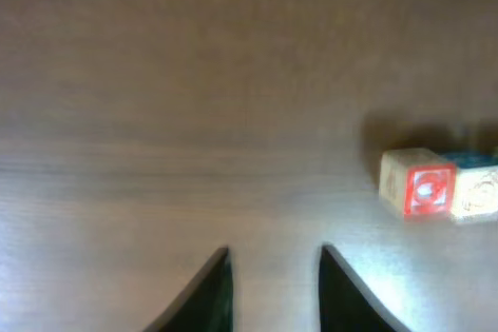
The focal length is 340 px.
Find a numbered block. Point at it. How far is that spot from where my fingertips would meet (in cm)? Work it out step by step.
Where the fingertips would meet: at (274, 264), depth ≈ 9.5 cm
Numbered block: at (417, 186), depth ≈ 19.6 cm
Forward = object depth − fingertip depth = 19.6 − 9.5 = 10.1 cm
Right of the fingertips ≈ 8.1 cm
Down from the fingertips ≈ -0.9 cm
Total distance = √(forward² + right² + down²) = √(10.1² + 8.1² + (-0.9)²) = 13.0 cm
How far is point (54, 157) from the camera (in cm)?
18.9
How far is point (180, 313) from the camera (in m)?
0.061
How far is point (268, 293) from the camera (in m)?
0.235
